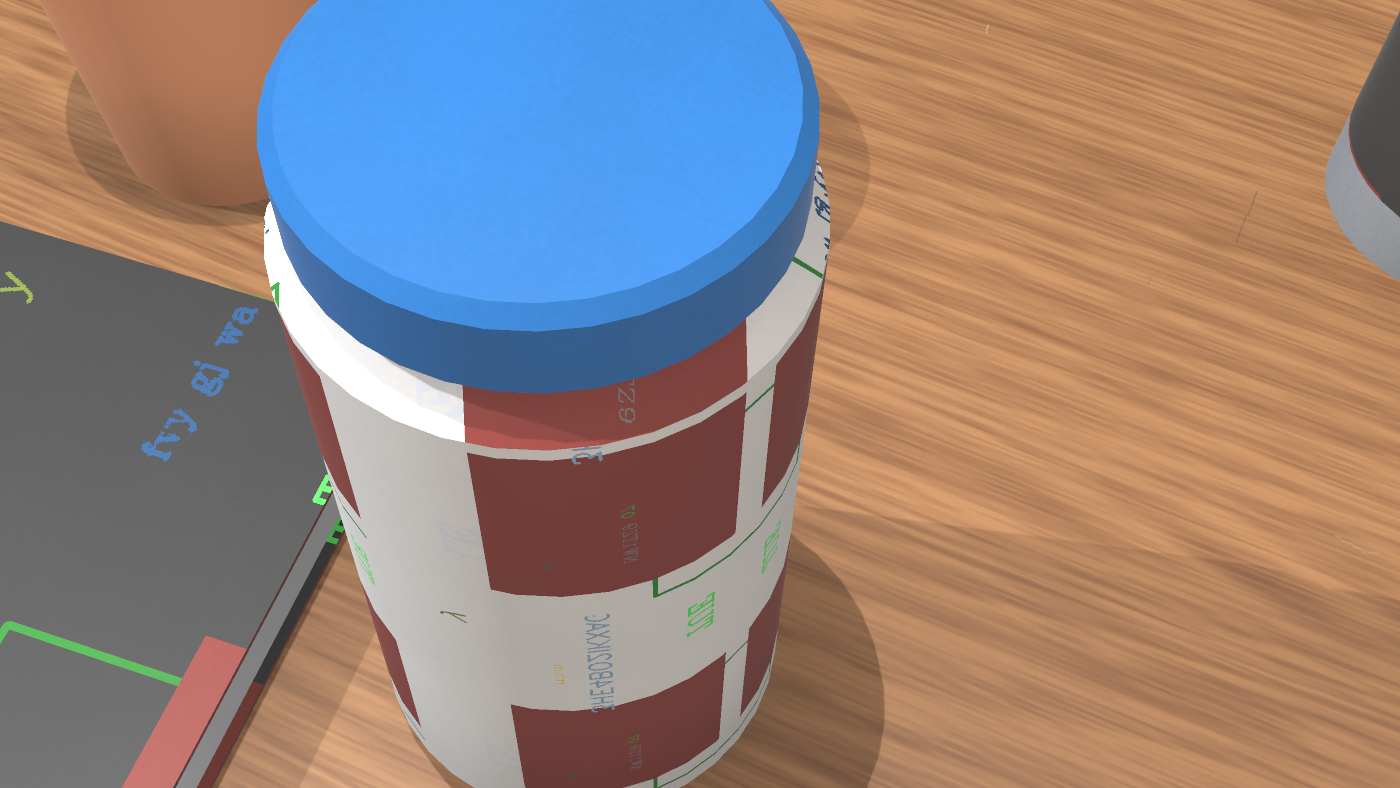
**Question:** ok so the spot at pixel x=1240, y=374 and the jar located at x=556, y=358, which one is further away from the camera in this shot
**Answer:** spot at pixel x=1240, y=374

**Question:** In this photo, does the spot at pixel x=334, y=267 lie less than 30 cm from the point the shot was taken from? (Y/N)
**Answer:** Y

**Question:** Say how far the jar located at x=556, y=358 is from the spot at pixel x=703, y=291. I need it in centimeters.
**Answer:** 1.6

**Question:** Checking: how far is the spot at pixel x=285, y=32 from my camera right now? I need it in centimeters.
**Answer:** 31.8

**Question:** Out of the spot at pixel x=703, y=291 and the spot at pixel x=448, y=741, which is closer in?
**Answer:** spot at pixel x=703, y=291

